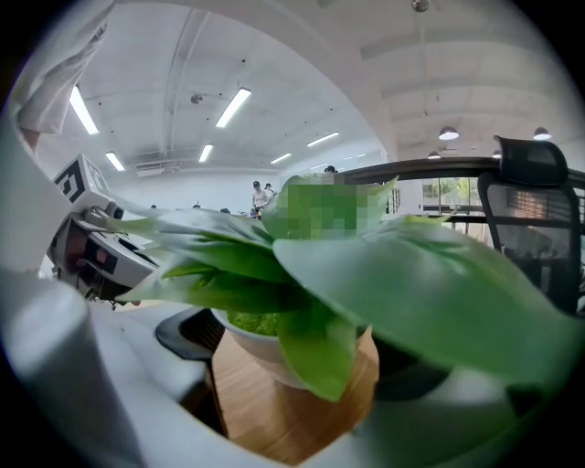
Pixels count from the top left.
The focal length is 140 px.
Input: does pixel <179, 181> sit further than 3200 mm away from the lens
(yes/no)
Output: Yes.
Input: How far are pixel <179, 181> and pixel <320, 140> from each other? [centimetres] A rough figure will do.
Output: 530 cm.
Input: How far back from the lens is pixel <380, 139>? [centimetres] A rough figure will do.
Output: 267 cm.
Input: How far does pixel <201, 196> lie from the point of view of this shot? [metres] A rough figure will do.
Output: 4.76 m.
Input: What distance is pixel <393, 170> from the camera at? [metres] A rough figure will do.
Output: 0.49 m.
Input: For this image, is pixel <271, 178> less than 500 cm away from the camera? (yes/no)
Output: No.
